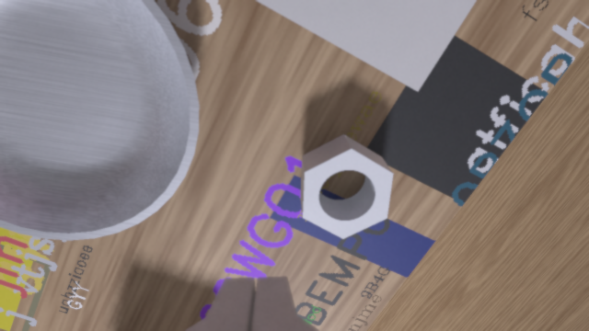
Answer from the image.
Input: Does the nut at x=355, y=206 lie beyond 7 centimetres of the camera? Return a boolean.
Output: True
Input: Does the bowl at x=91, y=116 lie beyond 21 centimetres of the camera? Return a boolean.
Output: False
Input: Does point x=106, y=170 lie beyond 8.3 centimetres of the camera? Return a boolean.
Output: True
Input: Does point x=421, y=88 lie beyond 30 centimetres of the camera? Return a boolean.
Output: False
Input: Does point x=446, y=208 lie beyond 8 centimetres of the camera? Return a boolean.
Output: True
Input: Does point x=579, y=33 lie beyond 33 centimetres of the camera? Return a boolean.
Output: False
